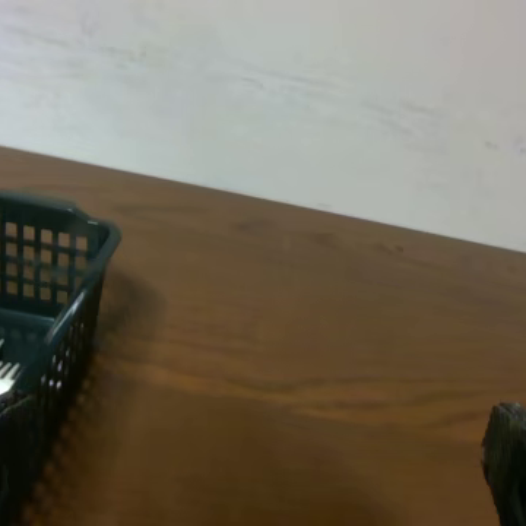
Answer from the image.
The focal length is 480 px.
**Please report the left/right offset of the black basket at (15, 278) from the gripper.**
174 millimeters left

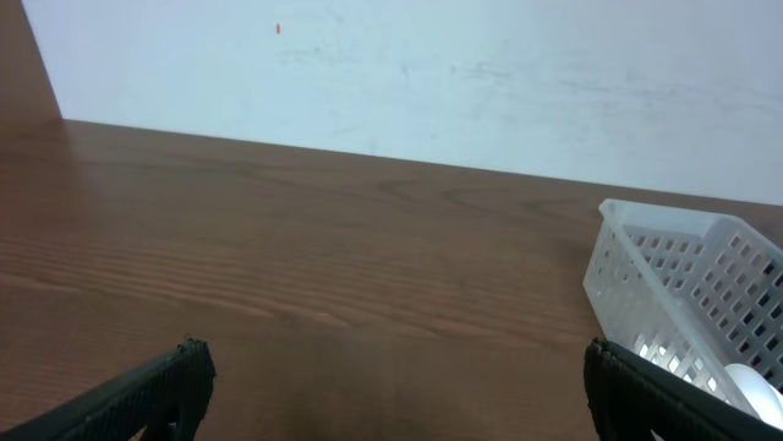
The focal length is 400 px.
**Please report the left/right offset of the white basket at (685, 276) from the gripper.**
281 millimeters right

